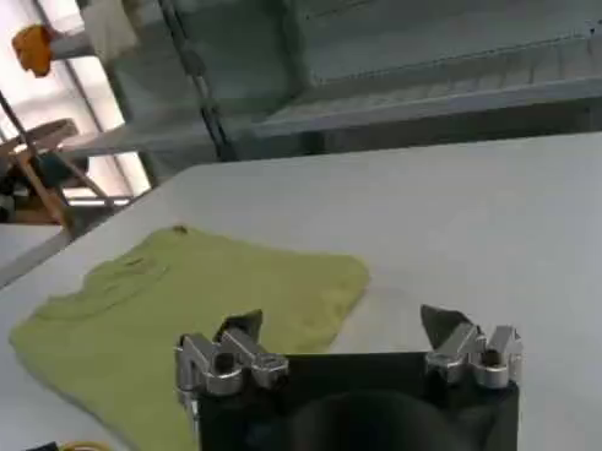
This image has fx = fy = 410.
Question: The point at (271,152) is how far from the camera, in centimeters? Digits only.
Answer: 127.5

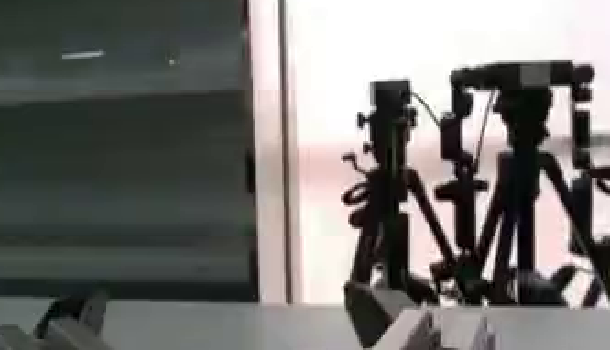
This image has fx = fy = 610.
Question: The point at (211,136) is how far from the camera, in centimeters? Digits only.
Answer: 148.0

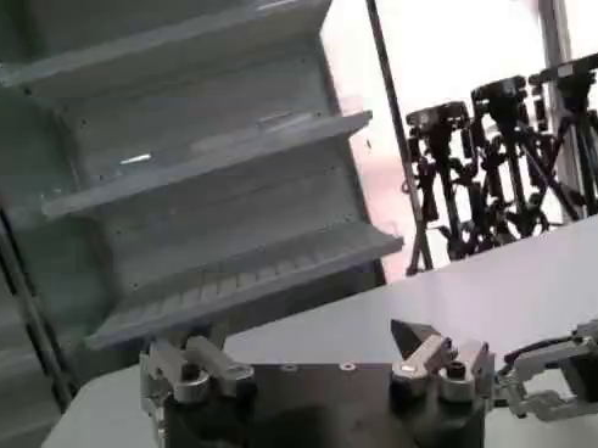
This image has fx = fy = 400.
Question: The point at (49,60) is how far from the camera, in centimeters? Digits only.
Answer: 96.1

